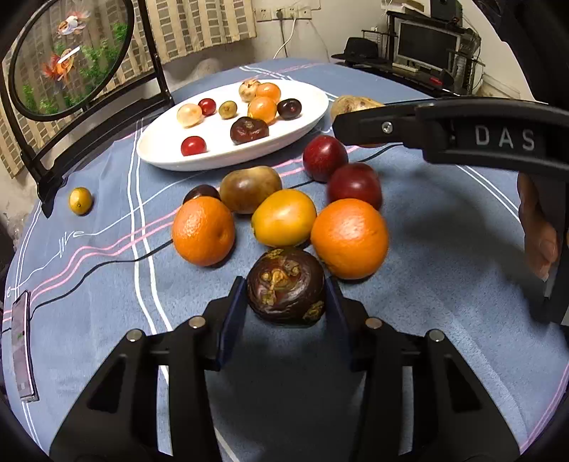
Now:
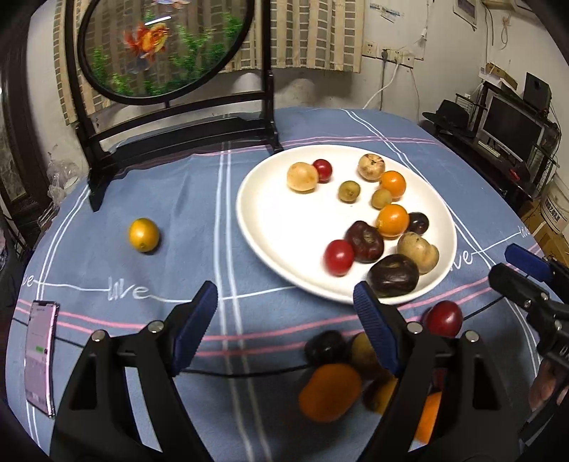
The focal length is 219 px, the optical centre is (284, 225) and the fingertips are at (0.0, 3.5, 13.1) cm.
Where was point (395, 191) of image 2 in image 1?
[272, 96]
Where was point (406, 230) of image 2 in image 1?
[279, 114]
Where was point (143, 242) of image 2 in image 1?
[79, 202]
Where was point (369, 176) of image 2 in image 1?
[249, 97]
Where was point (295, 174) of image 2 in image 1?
[181, 113]
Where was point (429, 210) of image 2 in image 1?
[302, 97]
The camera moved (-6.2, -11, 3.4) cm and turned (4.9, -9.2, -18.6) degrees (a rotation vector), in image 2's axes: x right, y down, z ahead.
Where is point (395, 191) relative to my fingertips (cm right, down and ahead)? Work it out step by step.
Same point in image 1: (272, 96)
Lens distortion: too large to triangulate
Estimated depth ≈ 25.3 cm
Right of the camera ≈ 14.3 cm
Down from the camera ≈ -4.4 cm
From the fingertips = (right, down, depth) - fingertips = (14.3, -4.4, 25.3) - (0.0, 3.5, 13.1) = (14.3, -7.9, 12.2) cm
Is that point where the fingertips would close? no
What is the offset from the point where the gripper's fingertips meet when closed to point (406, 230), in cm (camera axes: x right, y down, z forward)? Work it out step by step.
Same point in image 1: (279, 114)
Lens distortion: too large to triangulate
Estimated depth ≈ 21.9 cm
Right of the camera ≈ 13.7 cm
Down from the camera ≈ 0.5 cm
From the fingertips = (right, down, depth) - fingertips = (13.7, 0.5, 21.9) - (0.0, 3.5, 13.1) = (13.7, -3.0, 8.8) cm
Is that point where the fingertips would close? no
